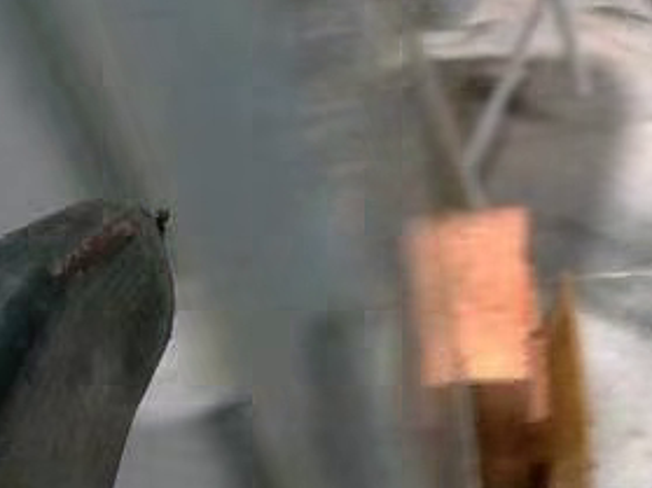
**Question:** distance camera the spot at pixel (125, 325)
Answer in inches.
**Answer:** 3.7 inches

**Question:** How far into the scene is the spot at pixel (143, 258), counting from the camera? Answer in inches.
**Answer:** 3.9 inches

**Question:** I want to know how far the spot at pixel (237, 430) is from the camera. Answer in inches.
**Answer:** 10.0 inches

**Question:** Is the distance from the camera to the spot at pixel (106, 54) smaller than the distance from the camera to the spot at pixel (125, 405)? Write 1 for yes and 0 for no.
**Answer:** 0

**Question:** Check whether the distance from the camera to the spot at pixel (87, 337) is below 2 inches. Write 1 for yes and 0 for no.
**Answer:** 0

